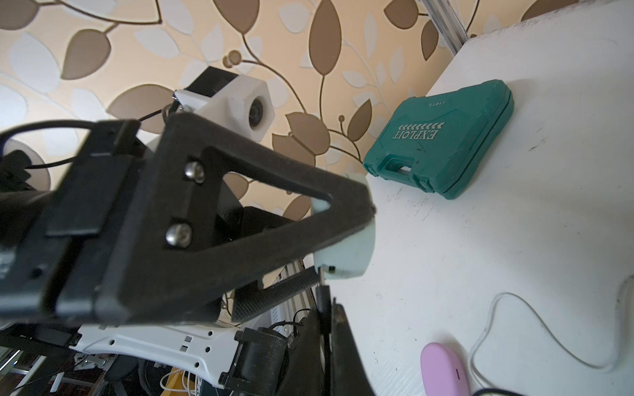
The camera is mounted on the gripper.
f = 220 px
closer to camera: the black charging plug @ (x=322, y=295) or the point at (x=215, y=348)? the black charging plug @ (x=322, y=295)
